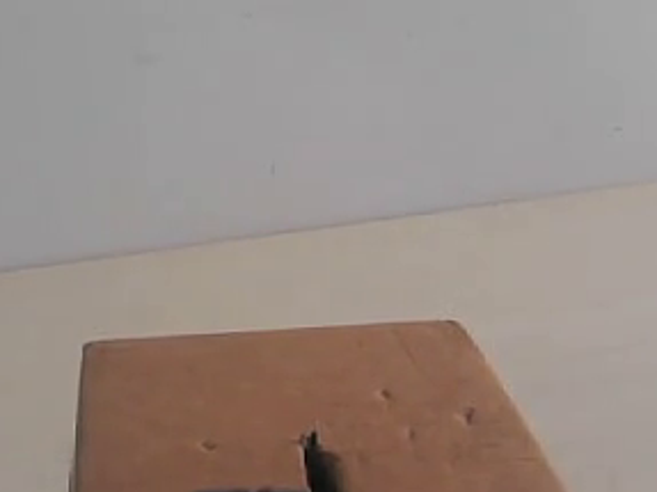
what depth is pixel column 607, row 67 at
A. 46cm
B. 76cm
B
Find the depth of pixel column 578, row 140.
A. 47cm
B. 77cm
B
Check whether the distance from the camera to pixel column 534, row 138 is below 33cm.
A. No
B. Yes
A
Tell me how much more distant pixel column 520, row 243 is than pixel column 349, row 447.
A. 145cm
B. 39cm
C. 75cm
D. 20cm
B
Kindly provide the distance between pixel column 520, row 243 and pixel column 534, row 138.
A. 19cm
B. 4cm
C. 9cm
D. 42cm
C
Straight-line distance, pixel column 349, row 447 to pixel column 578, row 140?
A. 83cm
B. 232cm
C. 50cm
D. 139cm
C
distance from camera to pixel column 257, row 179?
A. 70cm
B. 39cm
A
